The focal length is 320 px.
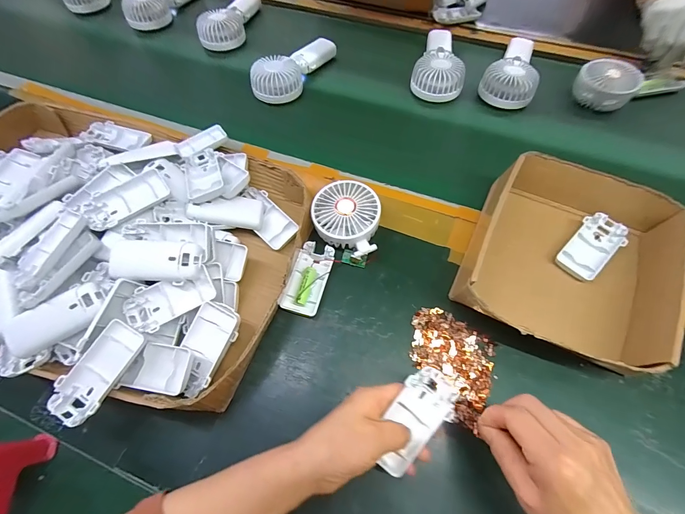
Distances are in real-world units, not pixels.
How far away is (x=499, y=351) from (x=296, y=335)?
0.767 ft

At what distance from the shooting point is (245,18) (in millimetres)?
668

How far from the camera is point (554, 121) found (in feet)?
1.807

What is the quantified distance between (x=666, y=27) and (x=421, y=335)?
632mm

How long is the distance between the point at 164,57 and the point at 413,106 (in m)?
0.577

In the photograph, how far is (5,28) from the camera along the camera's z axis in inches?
35.20

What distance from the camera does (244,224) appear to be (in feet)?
1.407

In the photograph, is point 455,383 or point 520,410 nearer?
point 520,410

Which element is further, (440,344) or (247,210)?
(247,210)

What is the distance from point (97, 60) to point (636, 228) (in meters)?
1.157

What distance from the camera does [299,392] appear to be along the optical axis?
356 millimetres

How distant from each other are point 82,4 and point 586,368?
110.9cm

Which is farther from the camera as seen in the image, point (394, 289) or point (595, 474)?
point (394, 289)

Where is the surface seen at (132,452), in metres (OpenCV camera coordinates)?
(-0.216, 0.202, 0.333)

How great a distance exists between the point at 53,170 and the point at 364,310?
42.9 centimetres

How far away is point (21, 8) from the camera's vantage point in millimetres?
907

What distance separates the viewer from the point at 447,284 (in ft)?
1.320

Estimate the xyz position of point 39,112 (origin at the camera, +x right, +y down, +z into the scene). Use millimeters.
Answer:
(-487, -233, 520)

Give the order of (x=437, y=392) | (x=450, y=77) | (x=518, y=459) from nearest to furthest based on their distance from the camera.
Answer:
1. (x=518, y=459)
2. (x=437, y=392)
3. (x=450, y=77)

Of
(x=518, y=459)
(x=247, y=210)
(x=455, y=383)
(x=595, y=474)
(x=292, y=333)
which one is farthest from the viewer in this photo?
(x=247, y=210)

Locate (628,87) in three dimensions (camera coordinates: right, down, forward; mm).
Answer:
(450, -266, 508)

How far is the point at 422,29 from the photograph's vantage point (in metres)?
0.656

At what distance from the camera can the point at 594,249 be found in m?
0.400
